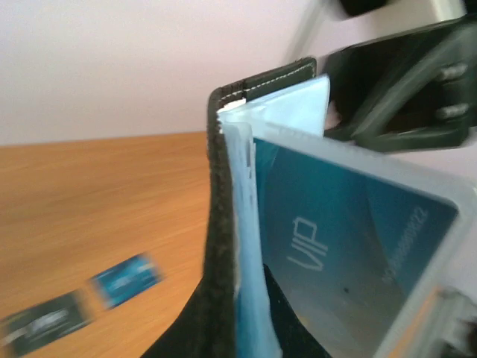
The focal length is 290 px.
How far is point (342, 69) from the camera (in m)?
0.189
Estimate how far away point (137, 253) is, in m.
0.467
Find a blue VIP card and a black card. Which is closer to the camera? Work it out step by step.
Blue VIP card: pixel (123, 281), depth: about 42.3 cm
Black card: pixel (37, 326), depth: about 34.3 cm
Compare the depths: 34.3 < 42.3
Closer to the camera: black card
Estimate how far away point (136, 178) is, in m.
0.599
